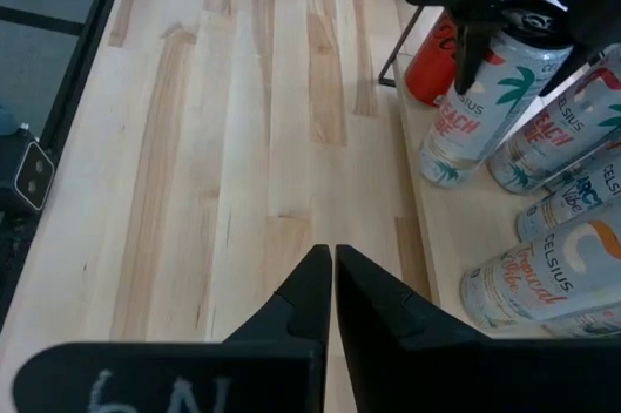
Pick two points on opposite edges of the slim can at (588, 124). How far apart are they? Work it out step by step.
Actual size: about 5.3 cm
Edges: (565, 89), (602, 144)
Apparent size = sqrt((602 - 565)^2 + (144 - 89)^2) = 66 px
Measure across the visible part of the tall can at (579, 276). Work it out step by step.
Actual size: about 5.2 cm
Edges: (565, 223), (588, 310)
Apparent size = sqrt((588 - 565)^2 + (310 - 223)^2) = 90 px
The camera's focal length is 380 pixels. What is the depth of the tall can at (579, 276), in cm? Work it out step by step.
Depth = focal length * actual size / apparent size = 380 * 5.2 / 90 = 22.0 cm
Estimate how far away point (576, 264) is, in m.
0.219
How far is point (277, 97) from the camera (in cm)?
43.3
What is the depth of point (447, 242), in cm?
34.3
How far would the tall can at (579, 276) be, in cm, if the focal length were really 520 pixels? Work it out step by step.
Depth = focal length * actual size / apparent size = 520 * 5.2 / 90 = 30.0 cm
